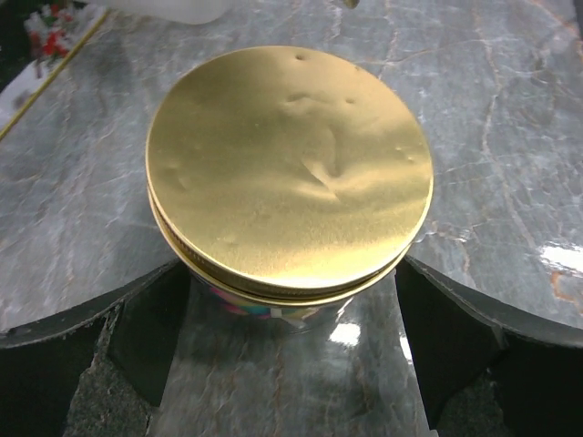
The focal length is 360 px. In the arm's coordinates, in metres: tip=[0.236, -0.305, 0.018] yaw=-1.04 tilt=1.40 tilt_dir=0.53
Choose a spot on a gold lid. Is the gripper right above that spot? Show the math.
Gold lid: pixel (288, 163)
Where the gripper would land: (292, 264)
Error right in the picture ≈ -0.004 m
Error up in the picture ≈ 0.005 m
Picture right, in the arm's axes = (cos(yaw), sin(yaw)) = (cos(-1.04), sin(-1.04)) = (0.506, -0.862)
Picture up, in the arm's axes = (-sin(yaw), cos(yaw)) = (0.862, 0.506)
Move = error right × picture right + error up × picture up = -0.004 × (0.506, -0.862) + 0.005 × (0.862, 0.506) = (0.002, 0.006) m
New position = tip + move = (0.236, -0.305) + (0.002, 0.006) = (0.238, -0.299) m
Distance to move = √(0.002² + 0.006²) = 0.006 m
Lined up (within 0.02 m)? 0.006 < 0.02, so yes
